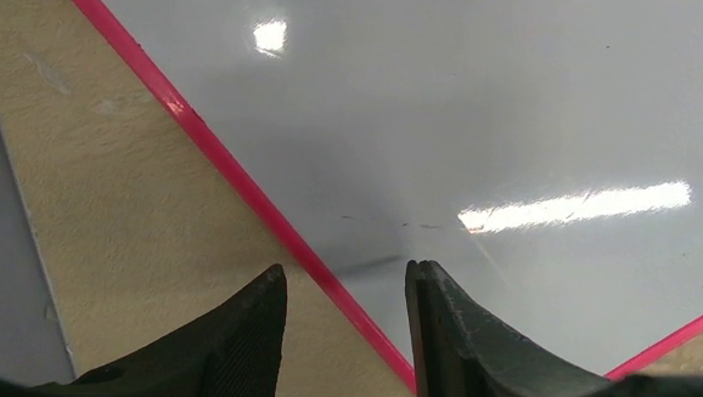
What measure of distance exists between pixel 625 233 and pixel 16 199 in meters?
0.18

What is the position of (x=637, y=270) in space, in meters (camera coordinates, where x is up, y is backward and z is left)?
(-0.024, -0.167, -0.095)

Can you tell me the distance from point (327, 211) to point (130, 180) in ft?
0.19

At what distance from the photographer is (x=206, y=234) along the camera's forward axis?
0.524 feet

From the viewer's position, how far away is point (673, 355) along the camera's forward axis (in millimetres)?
180

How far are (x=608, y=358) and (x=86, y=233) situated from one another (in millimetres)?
176

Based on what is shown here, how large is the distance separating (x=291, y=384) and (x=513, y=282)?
82 millimetres

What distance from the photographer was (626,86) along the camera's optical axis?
14.6 cm

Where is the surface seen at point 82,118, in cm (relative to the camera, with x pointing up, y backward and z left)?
(2.2, -14.7, 7.4)

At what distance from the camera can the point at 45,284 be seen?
164 millimetres

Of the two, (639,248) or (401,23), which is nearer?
(401,23)

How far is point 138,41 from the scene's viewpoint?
14.0 cm

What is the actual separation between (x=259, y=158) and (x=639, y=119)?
0.11 metres

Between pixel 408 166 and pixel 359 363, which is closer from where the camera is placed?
pixel 408 166

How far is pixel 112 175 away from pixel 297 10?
71 mm

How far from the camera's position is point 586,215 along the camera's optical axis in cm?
16.0

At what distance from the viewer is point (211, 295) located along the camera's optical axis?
0.17 meters

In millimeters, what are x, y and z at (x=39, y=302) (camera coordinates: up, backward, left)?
(-32, -167, 96)

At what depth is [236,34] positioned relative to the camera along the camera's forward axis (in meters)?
0.14

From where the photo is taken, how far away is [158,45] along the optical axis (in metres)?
0.14

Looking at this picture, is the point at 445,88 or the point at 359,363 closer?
the point at 445,88
